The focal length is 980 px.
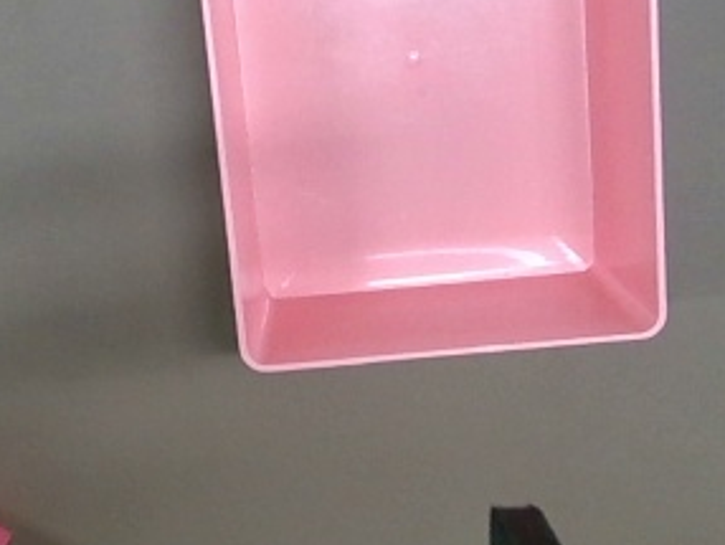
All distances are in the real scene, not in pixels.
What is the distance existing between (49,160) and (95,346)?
0.131m

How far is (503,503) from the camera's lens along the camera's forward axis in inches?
28.19

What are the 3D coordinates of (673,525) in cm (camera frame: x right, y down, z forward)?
(21.4, 17.5, 72.9)

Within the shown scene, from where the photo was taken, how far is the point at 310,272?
660mm

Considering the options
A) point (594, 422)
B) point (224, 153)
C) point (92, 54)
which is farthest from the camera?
point (594, 422)

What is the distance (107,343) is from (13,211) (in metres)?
0.110

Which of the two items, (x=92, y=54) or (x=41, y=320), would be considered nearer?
(x=92, y=54)

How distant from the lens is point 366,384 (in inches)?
26.94

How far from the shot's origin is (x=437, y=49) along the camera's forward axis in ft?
2.035

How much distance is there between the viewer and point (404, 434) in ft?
2.287

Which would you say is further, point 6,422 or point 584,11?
point 6,422

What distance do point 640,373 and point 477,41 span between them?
0.827 feet

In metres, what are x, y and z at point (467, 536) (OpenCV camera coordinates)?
(0.072, 0.183, 0.723)

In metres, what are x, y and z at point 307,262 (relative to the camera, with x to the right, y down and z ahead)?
(-0.037, -0.007, 0.658)

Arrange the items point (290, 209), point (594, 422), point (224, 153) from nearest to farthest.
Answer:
point (224, 153) → point (290, 209) → point (594, 422)

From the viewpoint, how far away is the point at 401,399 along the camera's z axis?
0.689m

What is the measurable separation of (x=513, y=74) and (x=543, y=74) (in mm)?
19

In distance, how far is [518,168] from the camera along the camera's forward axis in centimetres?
64.6

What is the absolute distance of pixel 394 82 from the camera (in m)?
0.625

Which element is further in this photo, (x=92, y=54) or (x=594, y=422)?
(x=594, y=422)

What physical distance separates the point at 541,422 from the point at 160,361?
26.3cm

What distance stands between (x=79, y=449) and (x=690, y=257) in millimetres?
435

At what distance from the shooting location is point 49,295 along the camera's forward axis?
2.141ft
